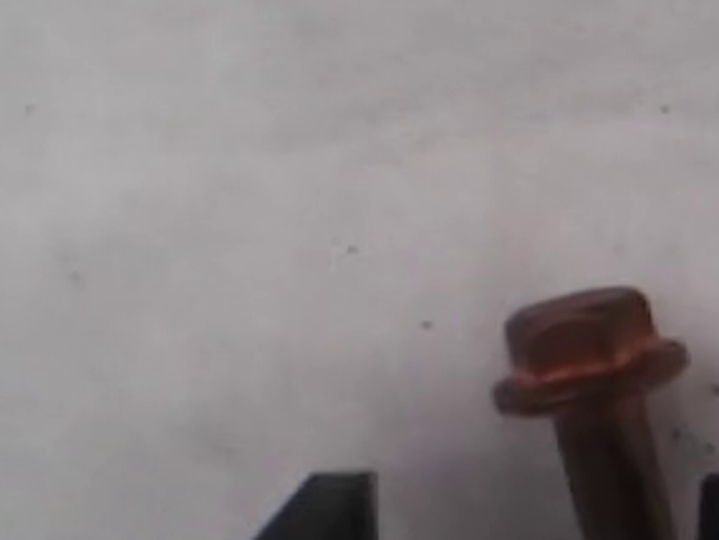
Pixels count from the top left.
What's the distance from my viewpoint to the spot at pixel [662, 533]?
Maybe 5.1 in.

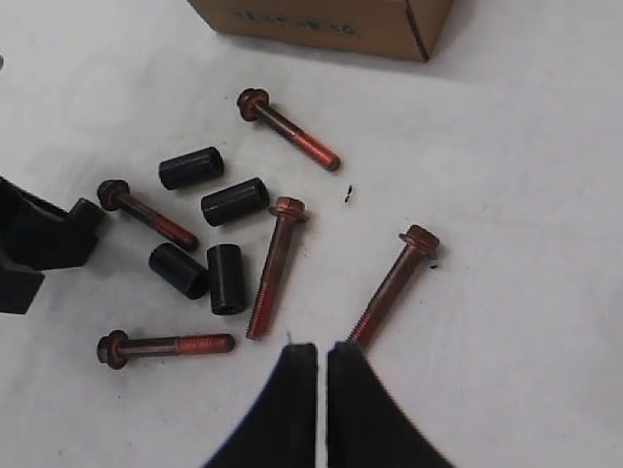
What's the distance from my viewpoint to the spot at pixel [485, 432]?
Maybe 9.7 in.

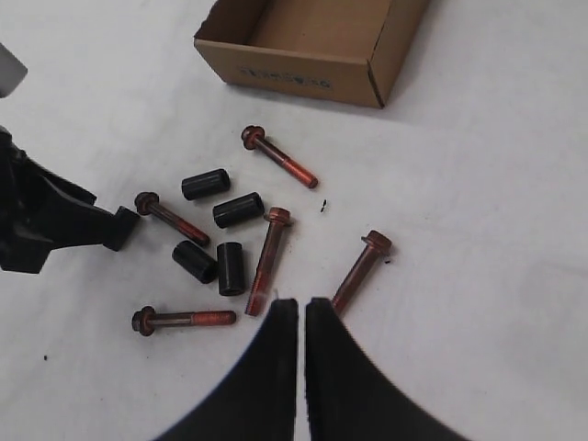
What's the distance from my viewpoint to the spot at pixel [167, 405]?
Maybe 11.6 in.

